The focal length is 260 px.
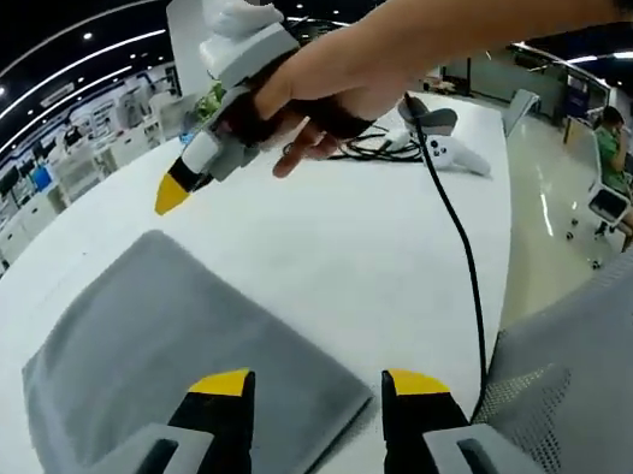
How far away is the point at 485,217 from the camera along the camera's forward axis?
0.995 ft

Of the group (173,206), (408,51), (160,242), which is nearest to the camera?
(408,51)

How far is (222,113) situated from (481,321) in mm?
274

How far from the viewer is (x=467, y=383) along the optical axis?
0.482 ft

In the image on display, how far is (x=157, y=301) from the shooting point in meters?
0.24

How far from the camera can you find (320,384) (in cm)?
16.7

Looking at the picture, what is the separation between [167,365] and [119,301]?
0.451 ft

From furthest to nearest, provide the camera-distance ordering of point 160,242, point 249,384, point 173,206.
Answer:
point 160,242 > point 173,206 > point 249,384

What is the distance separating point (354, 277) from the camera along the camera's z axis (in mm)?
247

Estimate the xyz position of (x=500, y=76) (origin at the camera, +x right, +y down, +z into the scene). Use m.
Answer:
(4.236, -3.978, 3.960)

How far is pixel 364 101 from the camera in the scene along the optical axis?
159mm

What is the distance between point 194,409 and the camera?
66mm

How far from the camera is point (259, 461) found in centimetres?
12.0

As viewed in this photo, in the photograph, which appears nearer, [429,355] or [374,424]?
[374,424]

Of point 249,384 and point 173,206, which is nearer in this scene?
point 249,384

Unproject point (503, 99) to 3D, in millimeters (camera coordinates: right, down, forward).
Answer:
(4414, -3480, 4246)

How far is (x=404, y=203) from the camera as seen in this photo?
34.0 cm

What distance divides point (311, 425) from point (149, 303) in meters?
0.22

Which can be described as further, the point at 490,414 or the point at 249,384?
the point at 490,414

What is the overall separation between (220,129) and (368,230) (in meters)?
0.20

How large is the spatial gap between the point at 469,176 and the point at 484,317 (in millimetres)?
309

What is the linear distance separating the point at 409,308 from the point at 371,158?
330mm

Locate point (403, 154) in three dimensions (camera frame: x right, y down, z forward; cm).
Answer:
(17.0, -16.6, 46.7)
